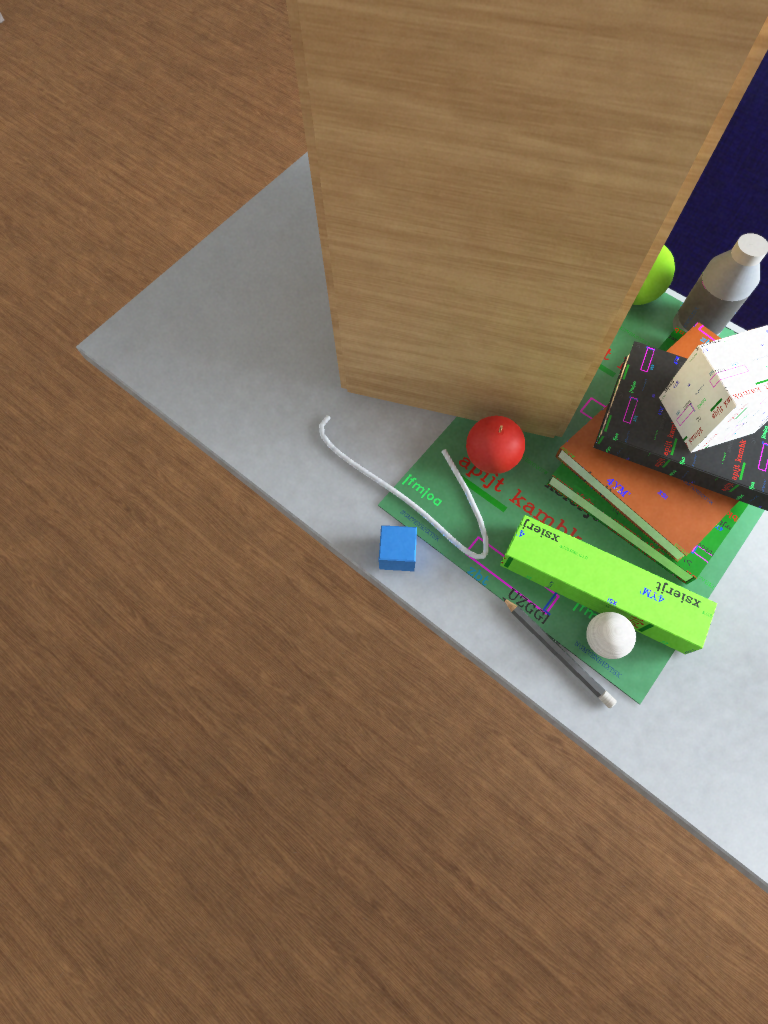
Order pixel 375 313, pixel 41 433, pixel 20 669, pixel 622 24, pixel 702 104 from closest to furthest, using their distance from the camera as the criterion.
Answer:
pixel 622 24 < pixel 702 104 < pixel 375 313 < pixel 20 669 < pixel 41 433

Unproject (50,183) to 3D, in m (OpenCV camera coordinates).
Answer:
(-1.183, -1.166, 2.140)

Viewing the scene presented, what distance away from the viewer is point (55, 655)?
4.993 feet

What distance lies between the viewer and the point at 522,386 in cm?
59.1

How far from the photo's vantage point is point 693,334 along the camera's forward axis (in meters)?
0.658

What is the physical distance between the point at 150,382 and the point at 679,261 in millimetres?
837

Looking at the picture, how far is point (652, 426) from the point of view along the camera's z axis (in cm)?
58.6

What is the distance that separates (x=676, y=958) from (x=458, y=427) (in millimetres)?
1307

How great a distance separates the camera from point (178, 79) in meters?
2.339

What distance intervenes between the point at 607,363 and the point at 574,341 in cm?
20.6

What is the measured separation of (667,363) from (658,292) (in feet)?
0.410

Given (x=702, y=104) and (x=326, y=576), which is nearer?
(x=702, y=104)

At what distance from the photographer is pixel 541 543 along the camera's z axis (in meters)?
0.577

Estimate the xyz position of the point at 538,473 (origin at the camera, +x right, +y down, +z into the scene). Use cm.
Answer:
(16.5, -4.1, 64.5)

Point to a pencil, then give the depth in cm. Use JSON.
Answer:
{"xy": [561, 654], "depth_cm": 56.5}

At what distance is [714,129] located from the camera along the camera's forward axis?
1.104ft

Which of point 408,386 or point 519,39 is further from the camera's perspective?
point 408,386

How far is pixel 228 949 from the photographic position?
1285mm

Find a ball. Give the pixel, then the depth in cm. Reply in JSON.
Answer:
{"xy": [611, 635], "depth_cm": 53.9}
